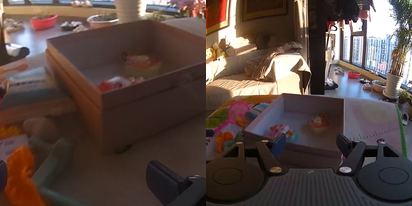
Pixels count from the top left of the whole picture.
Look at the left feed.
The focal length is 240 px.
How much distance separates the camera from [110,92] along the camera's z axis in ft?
0.669

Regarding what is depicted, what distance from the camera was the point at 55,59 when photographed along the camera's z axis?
12.72 inches

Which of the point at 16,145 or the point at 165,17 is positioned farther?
the point at 165,17

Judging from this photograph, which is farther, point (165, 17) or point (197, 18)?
point (165, 17)

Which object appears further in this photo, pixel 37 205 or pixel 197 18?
pixel 197 18

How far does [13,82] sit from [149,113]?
0.167m

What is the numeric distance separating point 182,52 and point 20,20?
3.400 m

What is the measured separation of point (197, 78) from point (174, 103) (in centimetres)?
3.8

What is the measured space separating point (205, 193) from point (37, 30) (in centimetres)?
295.4

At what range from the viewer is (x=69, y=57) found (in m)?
0.378

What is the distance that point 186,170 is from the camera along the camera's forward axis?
0.694ft

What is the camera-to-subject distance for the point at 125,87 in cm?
20.8

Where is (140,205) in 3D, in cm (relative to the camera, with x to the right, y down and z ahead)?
(3.2, 8.4, 18.4)

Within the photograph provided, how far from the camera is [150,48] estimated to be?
428 mm

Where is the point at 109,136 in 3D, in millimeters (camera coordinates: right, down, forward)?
(7, 31, 225)

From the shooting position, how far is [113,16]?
2405 mm

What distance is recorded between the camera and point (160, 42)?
40.8 centimetres
